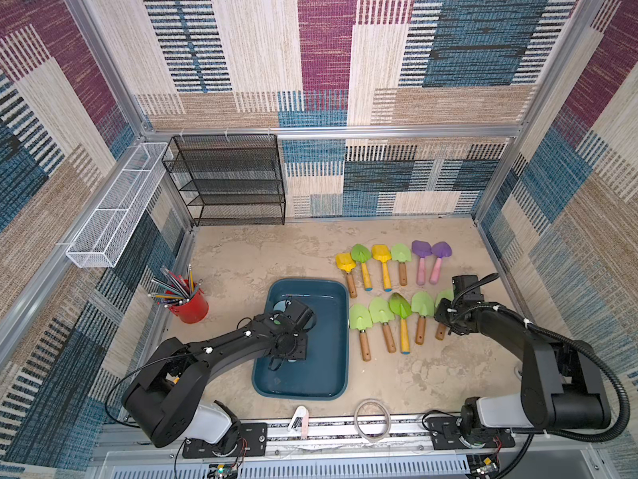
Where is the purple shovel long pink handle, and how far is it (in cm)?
(422, 249), 111.2 cm
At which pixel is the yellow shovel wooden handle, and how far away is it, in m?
(345, 261), 1.072 m
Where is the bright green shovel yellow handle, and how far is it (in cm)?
(398, 304), 96.2 cm
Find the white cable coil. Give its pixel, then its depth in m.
(372, 440), 0.741 m
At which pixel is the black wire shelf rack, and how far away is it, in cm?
(226, 179), 111.3 cm
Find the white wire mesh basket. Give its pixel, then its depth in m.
(104, 236), 0.726 m
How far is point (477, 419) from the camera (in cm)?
65.9
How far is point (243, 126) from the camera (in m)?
0.955
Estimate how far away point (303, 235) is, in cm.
118.4
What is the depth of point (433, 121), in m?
0.959
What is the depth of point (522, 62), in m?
0.825
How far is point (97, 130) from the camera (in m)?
0.774
